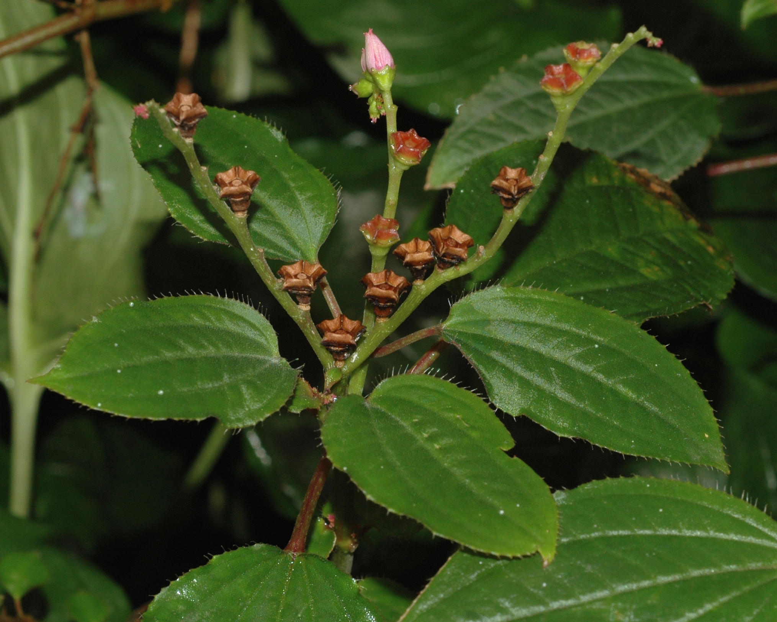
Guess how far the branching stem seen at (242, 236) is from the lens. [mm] It's roughly 155 millimeters from the lens.
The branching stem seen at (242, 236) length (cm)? About 4.3 centimeters.
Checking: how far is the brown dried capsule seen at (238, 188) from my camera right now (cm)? It's 15.4 centimeters away.
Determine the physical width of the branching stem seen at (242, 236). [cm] 0.2 centimeters wide.
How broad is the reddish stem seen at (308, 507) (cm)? My estimate is 0.2 centimeters.
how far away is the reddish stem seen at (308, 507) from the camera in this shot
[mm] Estimated at 162 millimeters.
